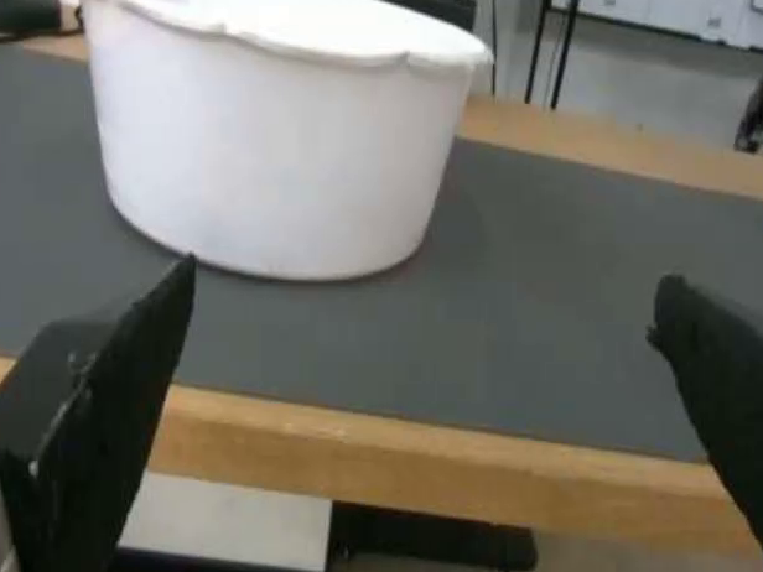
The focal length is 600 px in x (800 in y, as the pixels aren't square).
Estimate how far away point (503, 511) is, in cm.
27.0
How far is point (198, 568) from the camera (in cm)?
119.7
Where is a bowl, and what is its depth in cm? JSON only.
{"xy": [273, 138], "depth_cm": 27.5}
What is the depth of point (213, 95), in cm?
26.5
